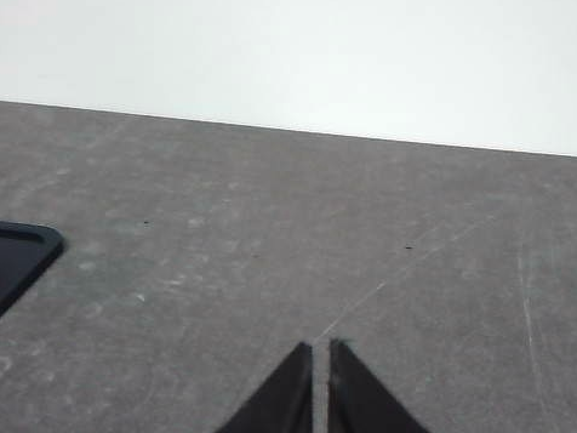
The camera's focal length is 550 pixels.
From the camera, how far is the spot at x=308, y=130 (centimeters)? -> about 72.5 cm
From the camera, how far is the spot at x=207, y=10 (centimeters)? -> about 67.4 cm
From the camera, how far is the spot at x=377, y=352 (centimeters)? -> about 34.3 cm
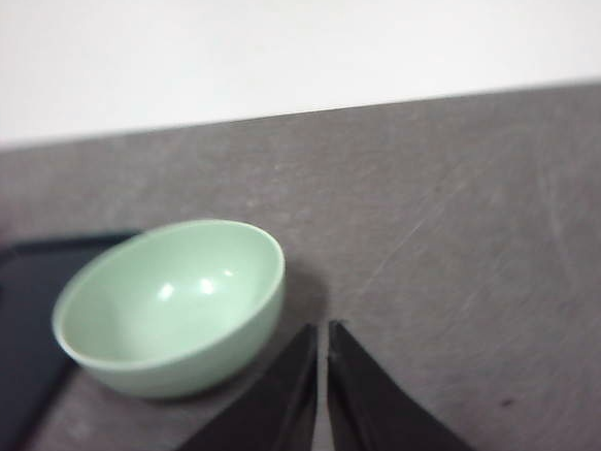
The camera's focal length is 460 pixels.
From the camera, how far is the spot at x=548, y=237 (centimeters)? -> about 35.3 cm
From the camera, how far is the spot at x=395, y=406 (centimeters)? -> about 8.1 cm
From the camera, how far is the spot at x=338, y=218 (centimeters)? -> about 42.8 cm
